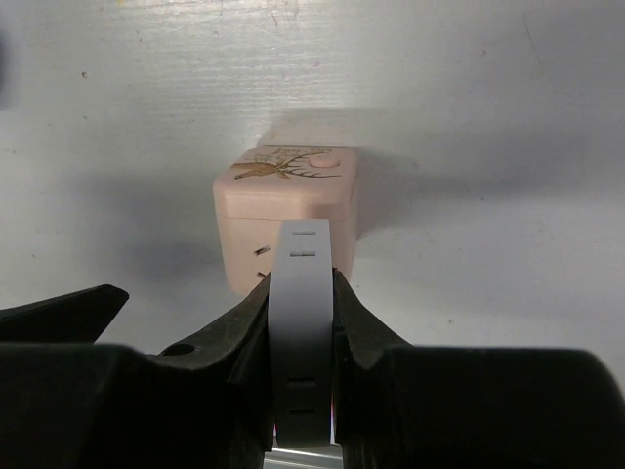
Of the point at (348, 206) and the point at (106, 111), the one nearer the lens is the point at (348, 206).
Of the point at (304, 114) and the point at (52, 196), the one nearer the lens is the point at (304, 114).
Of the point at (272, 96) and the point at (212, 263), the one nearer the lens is the point at (272, 96).
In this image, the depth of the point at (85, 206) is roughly 239 mm.
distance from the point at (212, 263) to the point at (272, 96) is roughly 111 mm
